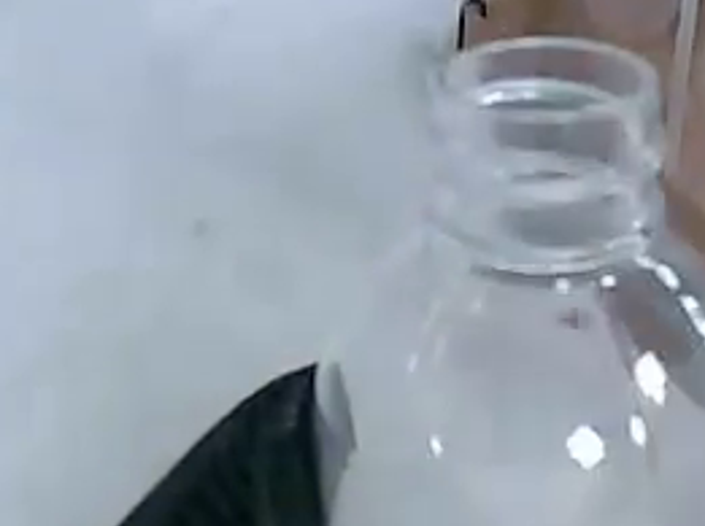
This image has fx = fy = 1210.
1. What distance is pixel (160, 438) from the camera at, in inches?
About 10.2 inches from the camera.
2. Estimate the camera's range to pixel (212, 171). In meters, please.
Roughly 0.306 meters.
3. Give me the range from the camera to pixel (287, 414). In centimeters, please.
The camera is 12.6 centimeters from pixel (287, 414).
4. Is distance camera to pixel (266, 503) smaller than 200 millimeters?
yes
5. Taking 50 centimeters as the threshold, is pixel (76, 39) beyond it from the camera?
no
